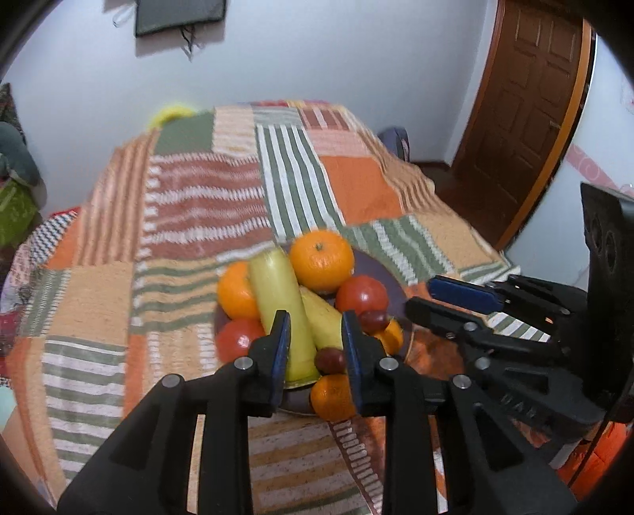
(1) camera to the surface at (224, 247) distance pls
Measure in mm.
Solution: I'd say 299 mm.
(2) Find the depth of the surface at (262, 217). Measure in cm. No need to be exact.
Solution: 33 cm.
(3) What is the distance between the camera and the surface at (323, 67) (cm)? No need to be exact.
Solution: Estimated at 98 cm.
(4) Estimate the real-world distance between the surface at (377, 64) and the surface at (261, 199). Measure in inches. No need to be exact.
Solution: Close to 51 in.
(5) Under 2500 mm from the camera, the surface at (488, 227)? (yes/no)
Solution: yes
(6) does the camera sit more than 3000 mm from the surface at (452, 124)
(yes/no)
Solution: no
